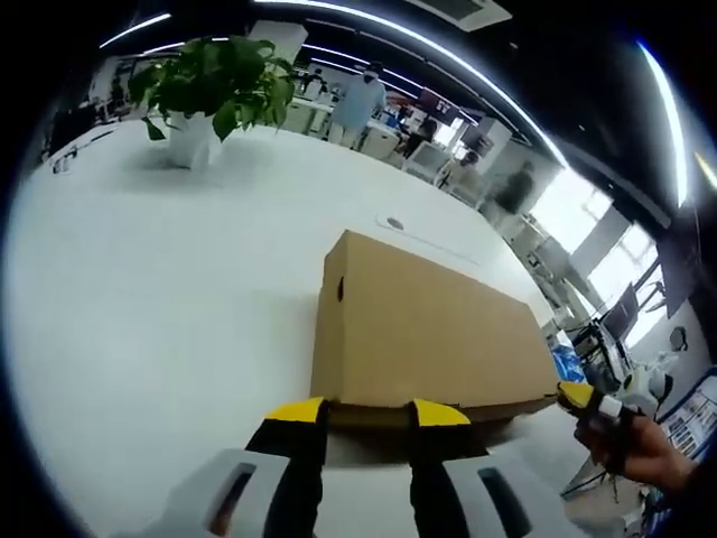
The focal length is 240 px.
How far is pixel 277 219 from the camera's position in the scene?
33.0 cm

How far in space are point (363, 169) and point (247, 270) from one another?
1.927 feet

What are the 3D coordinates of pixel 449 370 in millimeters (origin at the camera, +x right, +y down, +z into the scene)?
(52, 51, 140)

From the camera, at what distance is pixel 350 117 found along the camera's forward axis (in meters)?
1.952

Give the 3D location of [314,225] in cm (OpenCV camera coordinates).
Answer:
(-8.7, -10.4, 35.9)

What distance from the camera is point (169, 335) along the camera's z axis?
0.155m

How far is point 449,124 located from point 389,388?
3238 millimetres

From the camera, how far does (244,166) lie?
1.343 feet

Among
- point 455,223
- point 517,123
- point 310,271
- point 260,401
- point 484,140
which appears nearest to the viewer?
point 260,401

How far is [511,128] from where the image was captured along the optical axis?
11.764 feet

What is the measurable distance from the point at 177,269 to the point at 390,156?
2.860 metres

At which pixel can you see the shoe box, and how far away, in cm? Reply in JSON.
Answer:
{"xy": [421, 331], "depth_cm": 15.0}

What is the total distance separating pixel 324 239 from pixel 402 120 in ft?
17.368

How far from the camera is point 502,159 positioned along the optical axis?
4204mm

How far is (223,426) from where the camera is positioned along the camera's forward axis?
5.32 inches

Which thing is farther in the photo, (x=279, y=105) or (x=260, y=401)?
(x=279, y=105)

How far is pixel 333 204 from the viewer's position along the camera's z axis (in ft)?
1.422

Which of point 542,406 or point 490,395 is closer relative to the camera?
point 490,395
